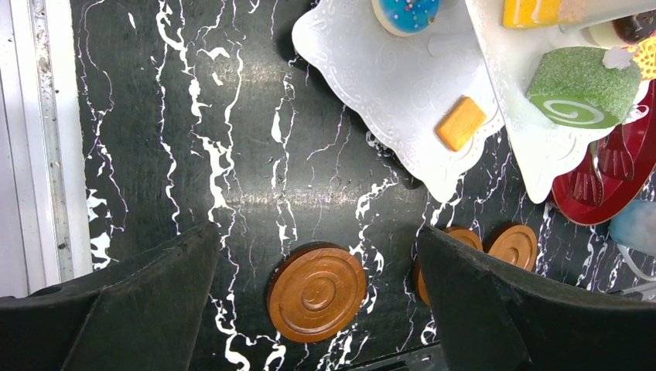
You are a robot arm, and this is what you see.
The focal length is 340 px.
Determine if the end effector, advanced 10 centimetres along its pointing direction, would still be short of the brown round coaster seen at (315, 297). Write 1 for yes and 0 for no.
0

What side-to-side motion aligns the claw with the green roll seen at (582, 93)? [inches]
right by 6.4 inches

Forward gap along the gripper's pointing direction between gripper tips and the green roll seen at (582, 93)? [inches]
3.7 inches

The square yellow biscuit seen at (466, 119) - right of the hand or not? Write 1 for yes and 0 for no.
1

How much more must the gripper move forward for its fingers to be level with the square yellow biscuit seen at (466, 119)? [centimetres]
21.4 centimetres

